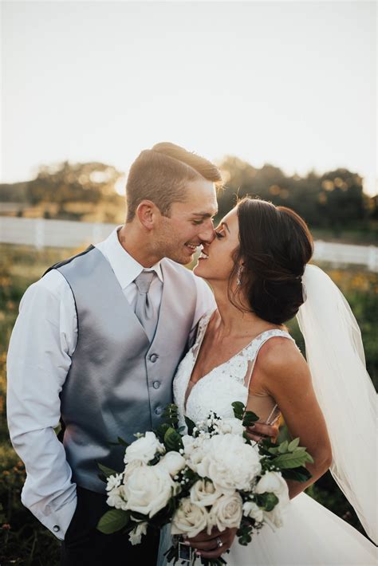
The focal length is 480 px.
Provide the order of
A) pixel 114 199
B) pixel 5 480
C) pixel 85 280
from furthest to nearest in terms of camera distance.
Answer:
pixel 114 199 > pixel 5 480 > pixel 85 280

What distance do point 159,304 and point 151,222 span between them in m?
0.45

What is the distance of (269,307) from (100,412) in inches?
41.4

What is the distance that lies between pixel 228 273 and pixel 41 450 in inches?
51.7

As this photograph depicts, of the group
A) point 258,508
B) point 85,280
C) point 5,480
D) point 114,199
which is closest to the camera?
point 258,508

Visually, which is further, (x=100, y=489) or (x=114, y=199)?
(x=114, y=199)

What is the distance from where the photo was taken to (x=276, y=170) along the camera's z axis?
25984 mm

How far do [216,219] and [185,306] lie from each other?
18678 mm

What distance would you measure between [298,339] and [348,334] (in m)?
3.65

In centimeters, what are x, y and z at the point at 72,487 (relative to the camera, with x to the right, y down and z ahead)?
(-57, 100, 232)

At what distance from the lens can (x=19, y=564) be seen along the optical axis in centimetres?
286

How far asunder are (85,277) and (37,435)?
0.78 meters

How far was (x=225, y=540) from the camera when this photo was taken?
1.92 meters

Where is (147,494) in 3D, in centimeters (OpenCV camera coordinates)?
(-14, 75, 168)

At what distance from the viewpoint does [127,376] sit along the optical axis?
2334 millimetres

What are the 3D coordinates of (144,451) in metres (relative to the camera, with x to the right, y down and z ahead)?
(-0.17, 0.64, 1.79)

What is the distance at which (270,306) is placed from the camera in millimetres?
2627

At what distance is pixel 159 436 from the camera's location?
208 centimetres

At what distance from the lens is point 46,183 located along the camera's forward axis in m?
25.2

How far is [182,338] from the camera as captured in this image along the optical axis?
2.67 meters

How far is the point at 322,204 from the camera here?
25.4m

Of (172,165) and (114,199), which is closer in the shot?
(172,165)
